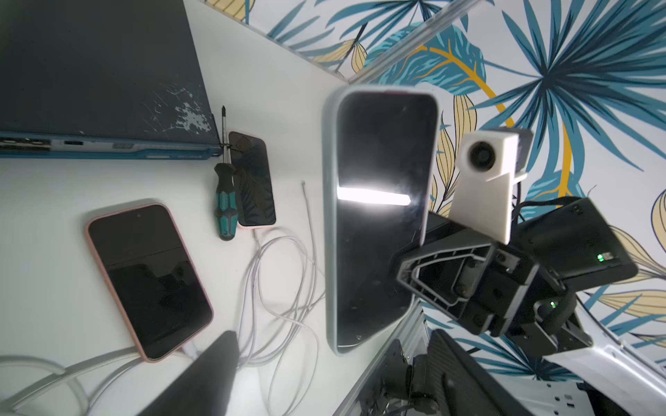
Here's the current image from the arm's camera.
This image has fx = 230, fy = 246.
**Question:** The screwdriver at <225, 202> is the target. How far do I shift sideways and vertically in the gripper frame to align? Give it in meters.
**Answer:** left 0.146; down 0.050

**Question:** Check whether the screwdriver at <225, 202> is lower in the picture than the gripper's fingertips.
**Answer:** no

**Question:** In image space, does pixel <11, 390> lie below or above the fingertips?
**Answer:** below

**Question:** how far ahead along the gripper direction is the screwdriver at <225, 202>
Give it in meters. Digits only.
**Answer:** 0.225

